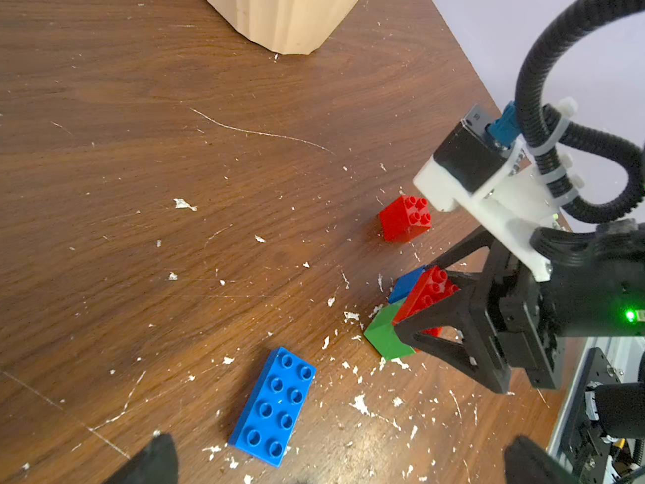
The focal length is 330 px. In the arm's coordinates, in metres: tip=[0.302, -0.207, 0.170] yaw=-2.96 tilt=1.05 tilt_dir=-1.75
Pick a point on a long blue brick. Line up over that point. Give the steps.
Long blue brick: pixel (262, 433)
Where the gripper would land: (211, 435)
Offset right in the image ≈ 0.027 m
Offset up in the image ≈ 0.001 m
Image right, in the arm's axes = (cos(yaw), sin(yaw)) = (cos(-2.96), sin(-2.96)) = (-0.984, -0.181)
Image up, in the arm's axes = (-sin(yaw), cos(yaw)) = (0.181, -0.984)
Move = offset right × image right + offset up × image up = 0.027 × (-0.984, -0.181) + 0.001 × (0.181, -0.984) = (-0.026, -0.006) m
Goal = tip + move = (0.302, -0.207) + (-0.026, -0.006) = (0.276, -0.213) m
Length of the move = √((-0.026)² + (-0.006)²) = 0.027 m
Lined up already (within 0.02 m)? 0.027 ≥ 0.02, so no
